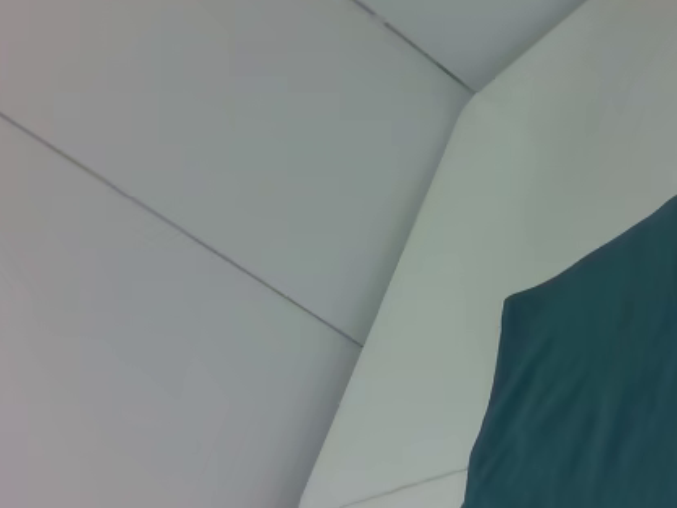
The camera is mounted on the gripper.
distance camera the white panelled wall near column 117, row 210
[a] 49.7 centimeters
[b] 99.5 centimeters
b
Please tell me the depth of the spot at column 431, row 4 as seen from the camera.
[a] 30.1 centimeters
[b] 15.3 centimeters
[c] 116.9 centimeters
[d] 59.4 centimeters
c
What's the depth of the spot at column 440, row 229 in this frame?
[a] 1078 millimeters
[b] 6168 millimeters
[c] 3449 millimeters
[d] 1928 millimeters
a
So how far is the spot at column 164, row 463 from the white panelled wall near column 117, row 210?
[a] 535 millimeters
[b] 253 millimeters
b
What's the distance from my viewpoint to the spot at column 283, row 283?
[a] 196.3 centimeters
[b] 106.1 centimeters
b
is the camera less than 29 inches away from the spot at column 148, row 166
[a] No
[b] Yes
a
